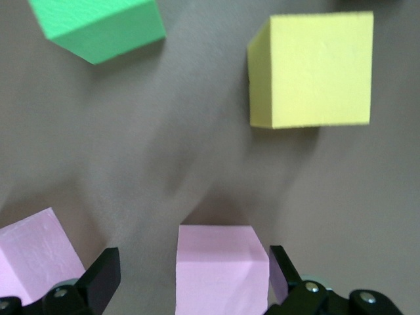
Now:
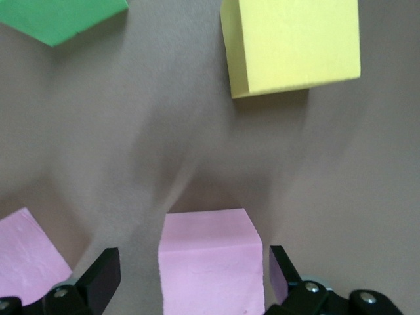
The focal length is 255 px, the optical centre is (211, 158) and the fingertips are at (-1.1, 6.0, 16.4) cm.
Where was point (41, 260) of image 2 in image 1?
[61, 258]
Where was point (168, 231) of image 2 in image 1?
[183, 243]
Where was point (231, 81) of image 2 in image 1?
[252, 111]
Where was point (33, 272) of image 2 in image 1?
[55, 269]
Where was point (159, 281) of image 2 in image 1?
[171, 287]
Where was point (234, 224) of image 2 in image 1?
[243, 241]
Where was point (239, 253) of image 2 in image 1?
[247, 269]
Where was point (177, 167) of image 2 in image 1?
[194, 182]
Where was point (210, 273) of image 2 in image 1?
[220, 284]
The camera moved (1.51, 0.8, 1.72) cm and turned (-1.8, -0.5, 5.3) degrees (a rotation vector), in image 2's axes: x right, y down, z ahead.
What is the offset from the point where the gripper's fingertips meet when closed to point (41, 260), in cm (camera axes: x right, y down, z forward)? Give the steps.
Same point in image 1: (61, 258)
Lens distortion: small
Without the rotation = (61, 258) rotated by (1.8, 0.5, -5.3) degrees = (75, 261)
Disparity in x = 75 - 41 = 34 px
Pixels from centre = 75 - 211 = -136 px
Depth = (focal length · move right - pixels from centre · move ahead) / disparity = (255 · 1.51 - (-136) · 1.72) / 34 = (385.05 - (-233.92)) / 34 = 618.97 / 34 = 18.2 cm
Right of the camera ≈ -12.3 cm
Down from the camera ≈ 7.4 cm
From the fingertips = (right, down, depth) - fingertips = (-12.3, 7.4, 18.2) - (-1.1, 6.0, 16.4) = (-11.2, 1.4, 1.8) cm
Between the fingers? no
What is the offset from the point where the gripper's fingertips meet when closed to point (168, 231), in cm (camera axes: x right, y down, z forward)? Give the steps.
Same point in image 1: (183, 243)
Lens distortion: small
Without the rotation = (183, 243) rotated by (1.8, 0.5, -5.3) degrees = (193, 236)
Disparity in x = 193 - 168 = 25 px
Pixels from centre = 193 - 211 = -18 px
Depth = (focal length · move right - pixels from centre · move ahead) / disparity = (255 · 1.51 - (-18) · 1.72) / 25 = (385.05 - (-30.96)) / 25 = 416.01 / 25 = 16.6 cm
Right of the camera = (x - centre x) · depth / focal length = (168 - 211) · 16.6 / 255 = -2.8 cm
Down from the camera = (y - centre y) · depth / focal length = (231 - 158) · 16.6 / 255 = 4.8 cm
From the fingertips = (right, down, depth) - fingertips = (-2.8, 4.8, 16.6) - (-1.1, 6.0, 16.4) = (-1.7, -1.2, 0.2) cm
Between the fingers? maybe
